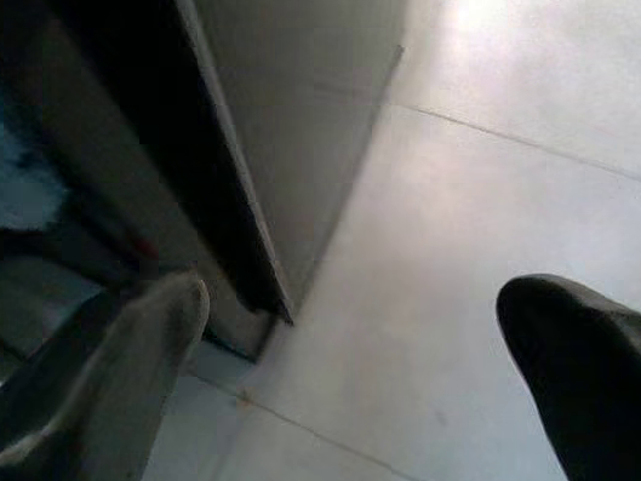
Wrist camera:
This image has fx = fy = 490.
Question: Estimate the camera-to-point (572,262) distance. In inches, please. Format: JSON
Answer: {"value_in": 30.2}

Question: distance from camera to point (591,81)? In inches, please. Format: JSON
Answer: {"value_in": 34.6}

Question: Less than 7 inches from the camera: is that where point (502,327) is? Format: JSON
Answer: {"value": true}

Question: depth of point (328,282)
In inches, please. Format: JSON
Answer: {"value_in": 29.5}

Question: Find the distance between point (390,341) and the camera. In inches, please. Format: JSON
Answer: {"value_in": 28.0}

